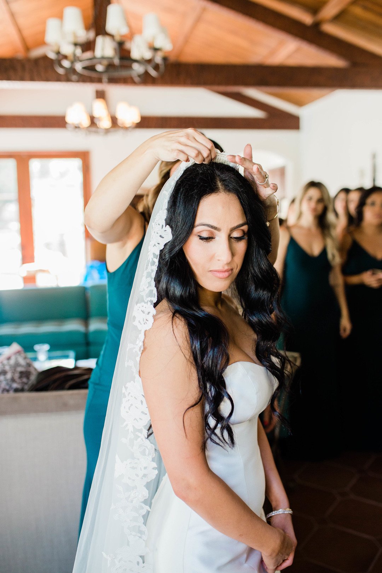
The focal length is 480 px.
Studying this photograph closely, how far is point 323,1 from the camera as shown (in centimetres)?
525

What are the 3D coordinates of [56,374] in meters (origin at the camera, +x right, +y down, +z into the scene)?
(-0.59, 0.38, 2.10)

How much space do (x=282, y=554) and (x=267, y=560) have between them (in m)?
0.04

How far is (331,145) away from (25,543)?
720cm

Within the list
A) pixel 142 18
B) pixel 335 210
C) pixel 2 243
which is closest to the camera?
pixel 335 210

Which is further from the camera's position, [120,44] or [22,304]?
[22,304]

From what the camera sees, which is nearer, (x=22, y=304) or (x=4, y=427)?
(x=4, y=427)

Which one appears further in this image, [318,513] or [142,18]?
[142,18]

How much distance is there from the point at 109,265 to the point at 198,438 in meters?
0.71

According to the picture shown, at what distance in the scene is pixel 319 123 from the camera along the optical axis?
26.6 ft

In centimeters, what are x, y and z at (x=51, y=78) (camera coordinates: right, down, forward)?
(-159, -237, 544)

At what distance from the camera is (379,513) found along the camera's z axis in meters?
2.57

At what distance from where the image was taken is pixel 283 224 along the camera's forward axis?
136 inches

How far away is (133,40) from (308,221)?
2688 millimetres

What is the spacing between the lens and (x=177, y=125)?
8898 millimetres

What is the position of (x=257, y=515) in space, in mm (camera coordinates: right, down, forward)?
(157, 540, 1122)

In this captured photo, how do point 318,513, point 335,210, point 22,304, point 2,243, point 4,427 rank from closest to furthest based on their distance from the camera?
point 4,427 < point 318,513 < point 335,210 < point 22,304 < point 2,243

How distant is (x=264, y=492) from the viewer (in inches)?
51.1

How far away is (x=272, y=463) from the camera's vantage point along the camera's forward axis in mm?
1372

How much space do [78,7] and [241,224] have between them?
7.91 m

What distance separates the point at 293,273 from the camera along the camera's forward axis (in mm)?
3062

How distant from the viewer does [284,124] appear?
898cm

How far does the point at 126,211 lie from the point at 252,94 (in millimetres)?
8532
